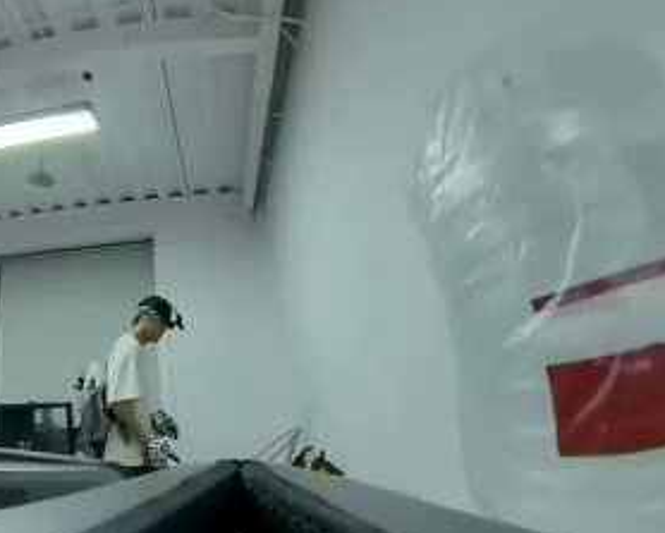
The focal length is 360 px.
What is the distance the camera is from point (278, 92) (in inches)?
85.32

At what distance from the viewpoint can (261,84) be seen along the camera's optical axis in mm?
1963

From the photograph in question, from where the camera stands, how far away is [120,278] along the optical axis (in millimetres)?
3110

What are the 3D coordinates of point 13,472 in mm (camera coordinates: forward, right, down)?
(79, -102, 69)

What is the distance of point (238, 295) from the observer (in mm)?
3136

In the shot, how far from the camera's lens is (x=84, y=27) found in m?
1.391

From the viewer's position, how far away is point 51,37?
1348 mm

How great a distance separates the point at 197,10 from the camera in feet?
5.130

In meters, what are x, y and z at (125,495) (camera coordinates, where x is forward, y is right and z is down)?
(0.068, -0.048, 0.056)

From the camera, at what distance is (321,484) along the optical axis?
0.092m

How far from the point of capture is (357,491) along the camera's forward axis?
8.9cm

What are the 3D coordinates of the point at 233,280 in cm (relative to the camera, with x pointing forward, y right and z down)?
(317.2, -88.9, 12.9)
